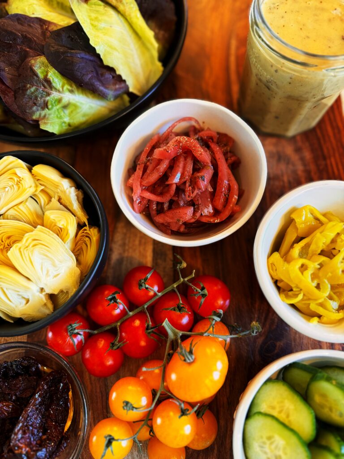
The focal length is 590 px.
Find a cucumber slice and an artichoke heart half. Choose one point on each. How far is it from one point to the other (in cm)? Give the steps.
Cucumber slice: at (285, 407), depth ≈ 38.9 cm
Artichoke heart half: at (46, 261), depth ≈ 41.2 cm
Gap across the image ≈ 18.9 cm
Depth gap = 41.2 - 38.9 = 2.3 cm
Straight-line distance = √(gap across the image² + depth gap²) = √(18.9² + 2.3²) = 19.0 cm
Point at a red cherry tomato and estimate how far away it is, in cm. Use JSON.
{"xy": [63, 336], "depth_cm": 43.5}
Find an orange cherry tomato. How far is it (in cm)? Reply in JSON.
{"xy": [197, 370], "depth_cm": 39.3}
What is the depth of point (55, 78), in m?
0.43
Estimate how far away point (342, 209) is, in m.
0.43
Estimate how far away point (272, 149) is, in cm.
50.2
